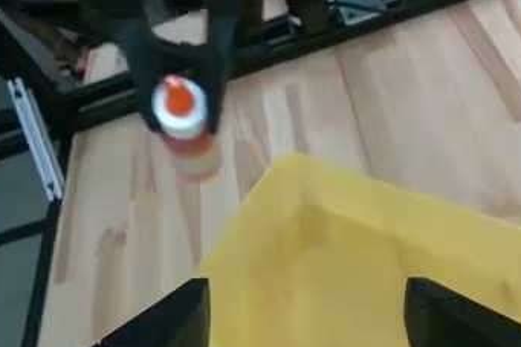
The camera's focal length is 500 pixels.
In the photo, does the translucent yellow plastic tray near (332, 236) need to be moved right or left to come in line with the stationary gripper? left
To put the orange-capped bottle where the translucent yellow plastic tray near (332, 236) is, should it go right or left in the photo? right
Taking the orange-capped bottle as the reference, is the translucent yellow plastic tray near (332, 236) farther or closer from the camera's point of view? farther
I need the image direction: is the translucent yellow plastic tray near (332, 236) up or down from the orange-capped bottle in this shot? down
